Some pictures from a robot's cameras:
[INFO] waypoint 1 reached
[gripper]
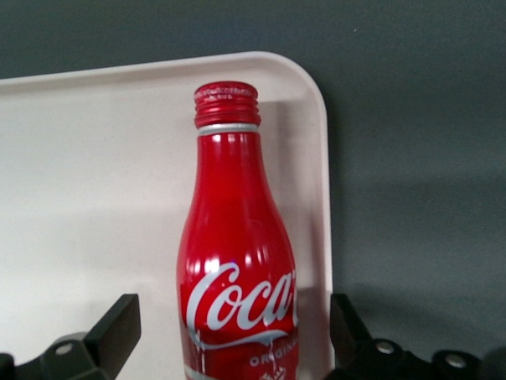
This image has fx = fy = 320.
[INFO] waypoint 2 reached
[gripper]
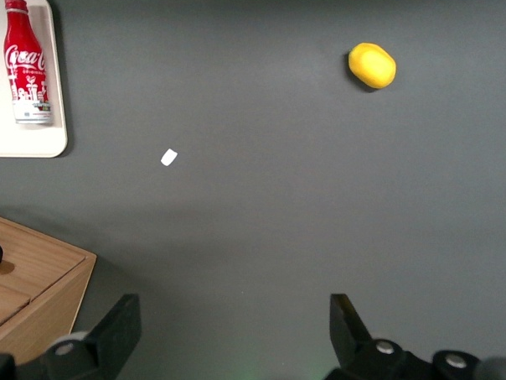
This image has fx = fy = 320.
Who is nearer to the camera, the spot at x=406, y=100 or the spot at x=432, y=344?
I'd say the spot at x=406, y=100.
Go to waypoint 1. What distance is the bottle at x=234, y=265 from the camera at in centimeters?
About 12.8 cm.
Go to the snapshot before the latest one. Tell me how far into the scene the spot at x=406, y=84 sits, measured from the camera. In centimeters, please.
That's 16.4 cm.
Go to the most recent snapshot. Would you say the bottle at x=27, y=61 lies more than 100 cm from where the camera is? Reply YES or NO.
NO.
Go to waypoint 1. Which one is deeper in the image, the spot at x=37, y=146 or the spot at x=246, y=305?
The spot at x=37, y=146 is deeper.
